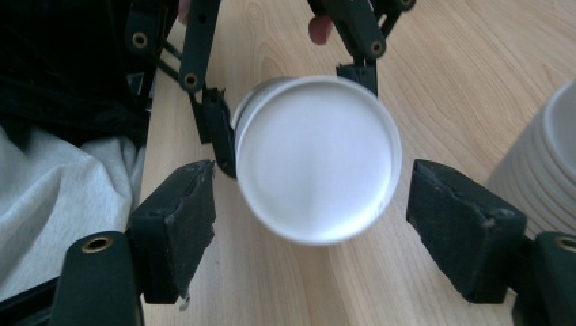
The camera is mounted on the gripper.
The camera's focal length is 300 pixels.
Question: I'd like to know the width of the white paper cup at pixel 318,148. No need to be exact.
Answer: roughly 64 mm

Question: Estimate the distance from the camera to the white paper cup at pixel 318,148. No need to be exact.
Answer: 114 mm, roughly.

